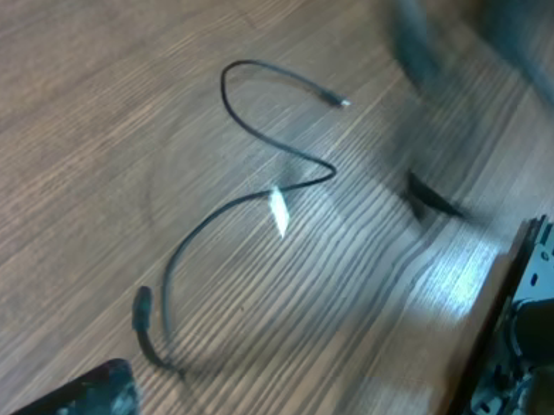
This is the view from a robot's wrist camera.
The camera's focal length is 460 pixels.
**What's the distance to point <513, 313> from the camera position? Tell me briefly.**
I'd say 0.400 m.

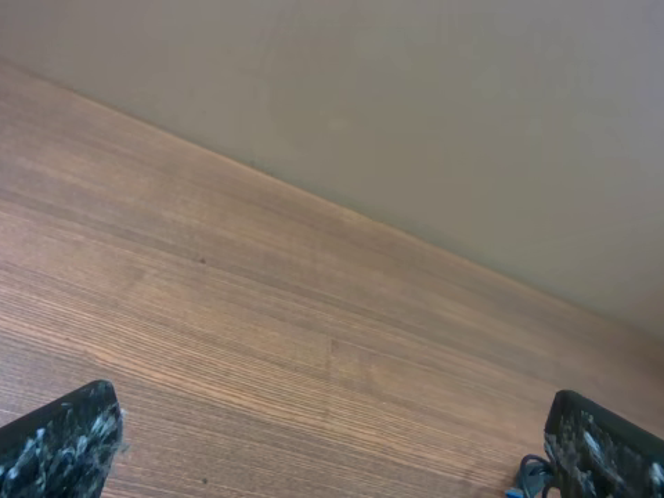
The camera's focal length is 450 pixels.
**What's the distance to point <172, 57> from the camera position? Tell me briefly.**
I'd say 0.549 m.

